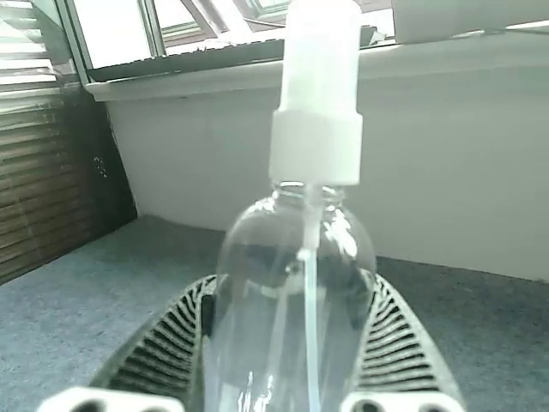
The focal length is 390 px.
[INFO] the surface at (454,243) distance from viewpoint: 0.476m
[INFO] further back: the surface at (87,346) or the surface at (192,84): the surface at (192,84)
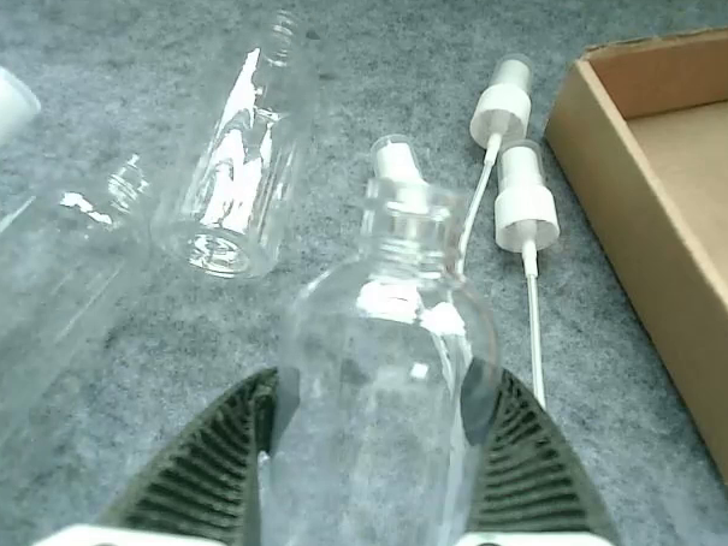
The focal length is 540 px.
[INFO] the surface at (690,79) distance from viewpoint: 0.232m
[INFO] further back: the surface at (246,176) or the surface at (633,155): the surface at (246,176)
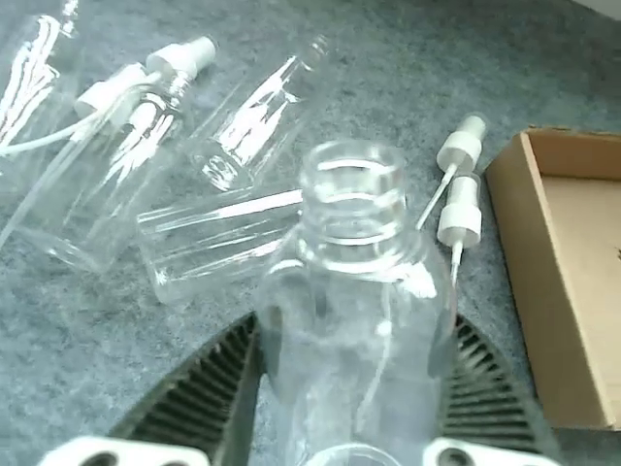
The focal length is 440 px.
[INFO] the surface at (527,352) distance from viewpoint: 0.235m
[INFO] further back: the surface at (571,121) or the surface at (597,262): the surface at (571,121)
